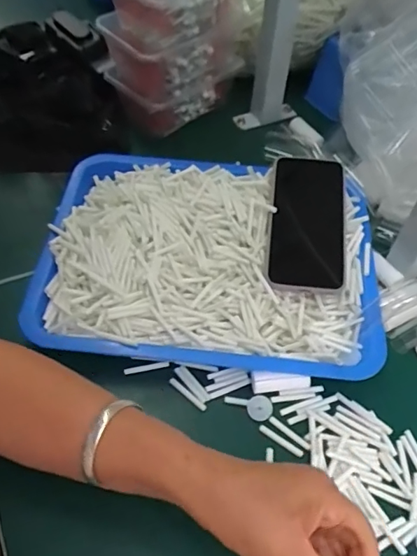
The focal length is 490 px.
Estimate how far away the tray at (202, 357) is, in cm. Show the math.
Endpoints: (24, 296), (386, 336)
Physical size ~ 36.2 cm
Apparent size = sqrt((386 - 24)**2 + (336 - 296)**2) = 364 px
Distance from the camera = focal length * physical size / apparent size = 490 * 36.2 / 364 = 48.7 cm
